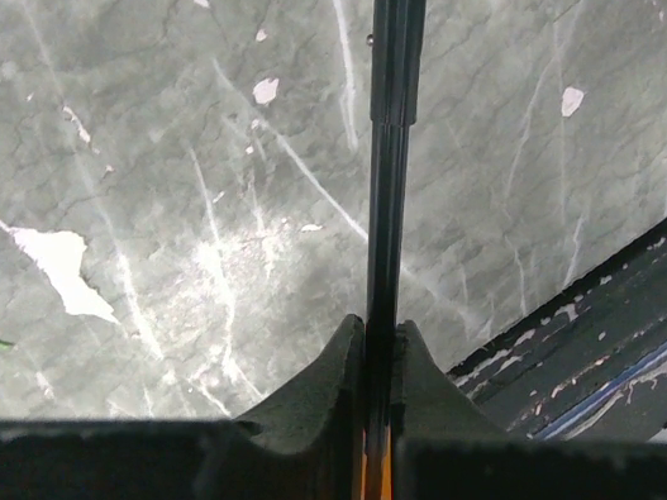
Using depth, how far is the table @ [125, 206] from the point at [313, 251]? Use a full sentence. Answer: The straight-line distance between the table @ [125, 206] and the point at [313, 251] is 60 millimeters.
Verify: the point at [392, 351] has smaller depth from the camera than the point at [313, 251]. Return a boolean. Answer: true
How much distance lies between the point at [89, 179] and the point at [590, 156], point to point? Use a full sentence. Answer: The distance of the point at [89, 179] from the point at [590, 156] is about 171 millimeters.
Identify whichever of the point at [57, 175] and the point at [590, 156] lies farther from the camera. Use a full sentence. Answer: Between the point at [590, 156] and the point at [57, 175], the one that lies farther from the camera is the point at [590, 156].
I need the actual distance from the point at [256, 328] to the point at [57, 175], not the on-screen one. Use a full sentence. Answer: The distance separating the point at [256, 328] and the point at [57, 175] is roughly 78 millimeters.
